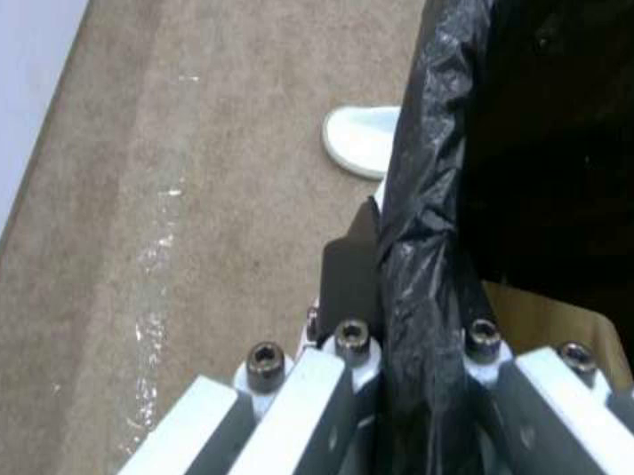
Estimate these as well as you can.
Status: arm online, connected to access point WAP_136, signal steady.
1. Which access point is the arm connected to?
WAP_136
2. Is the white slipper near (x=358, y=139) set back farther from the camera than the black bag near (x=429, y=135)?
yes
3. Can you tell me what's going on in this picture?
A gripper with white and dark jaws is at the edge of a black plastic bag, above a brownish floor with a white, rounded shoe-like object on it.
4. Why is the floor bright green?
It isn't green; it's brownish.
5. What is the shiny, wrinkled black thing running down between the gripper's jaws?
It looks like the edge of a black plastic bag.
